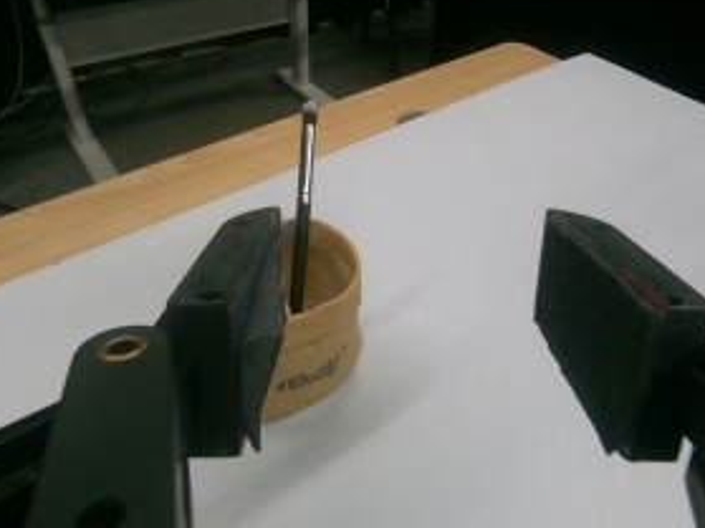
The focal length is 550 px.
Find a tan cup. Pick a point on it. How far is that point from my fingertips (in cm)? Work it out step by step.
Where the fingertips would meet: pixel (406, 261), depth ≈ 11.4 cm
Tan cup: pixel (324, 337), depth ≈ 25.9 cm
Forward = object depth - fingertip depth = 25.9 - 11.4 = 14.5 cm
Right of the fingertips ≈ -2.6 cm
Down from the fingertips ≈ 4.5 cm
Distance = √(forward² + right² + down²) = √(14.5² + (-2.6)² + 4.5²) = 15.4 cm
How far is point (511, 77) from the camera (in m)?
0.641
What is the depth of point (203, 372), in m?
0.073
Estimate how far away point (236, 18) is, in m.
1.729
